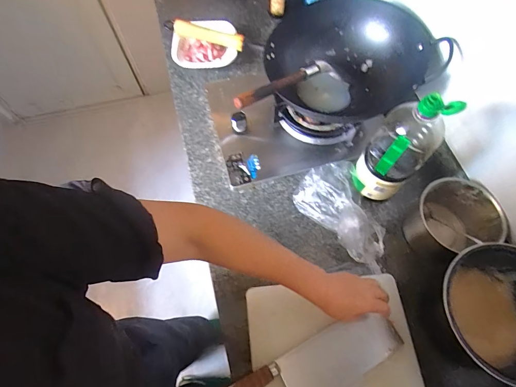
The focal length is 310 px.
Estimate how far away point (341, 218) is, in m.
0.59
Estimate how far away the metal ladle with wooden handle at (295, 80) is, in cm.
67.7
